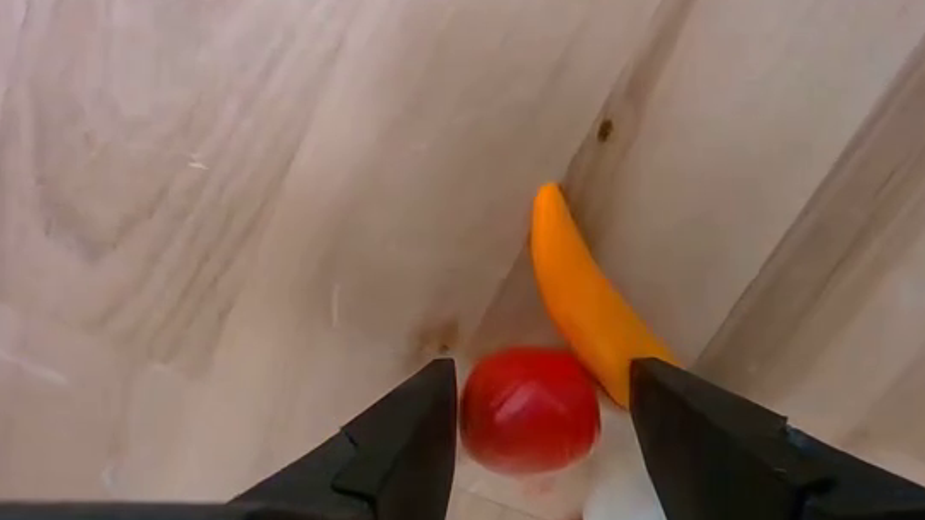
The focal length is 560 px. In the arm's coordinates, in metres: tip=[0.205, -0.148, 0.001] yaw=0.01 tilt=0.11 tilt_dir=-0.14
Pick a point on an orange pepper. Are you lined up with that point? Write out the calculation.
Orange pepper: pixel (589, 295)
Where the gripper would land: (541, 387)
Error right in the image ≈ 0.008 m
Error up in the image ≈ 0.019 m
Image right, in the arm's axes = (cos(yaw), sin(yaw)) = (cos(0.01), sin(0.01)) = (1.000, 0.010)
Image up, in the arm's axes = (-sin(yaw), cos(yaw)) = (-0.010, 1.000)
Move = error right × image right + error up × image up = 0.008 × (1.000, 0.010) + 0.019 × (-0.010, 1.000) = (0.008, 0.019) m
Target = tip + move = (0.205, -0.148) + (0.008, 0.019) = (0.213, -0.129) m
Distance to move = √(0.008² + 0.019²) = 0.021 m
Lined up (within 0.02 m)? 0.021 ≥ 0.02, so no
